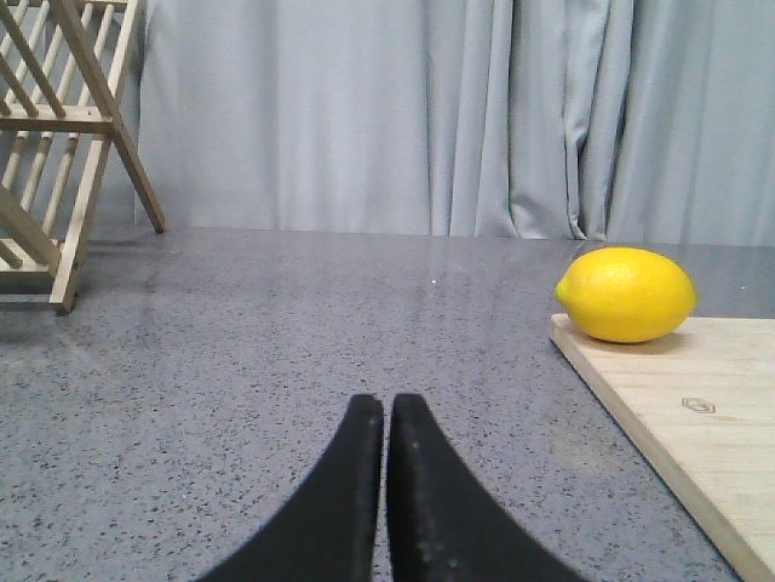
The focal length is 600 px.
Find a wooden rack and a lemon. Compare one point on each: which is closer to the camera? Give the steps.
Wooden rack: at (36, 255), depth ~ 44.9 cm
Lemon: at (623, 294), depth ~ 38.1 cm
Comparison: 38.1 < 44.9
Closer: lemon
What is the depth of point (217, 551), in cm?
23.9
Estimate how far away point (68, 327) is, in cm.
44.5
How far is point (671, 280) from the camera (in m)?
0.385
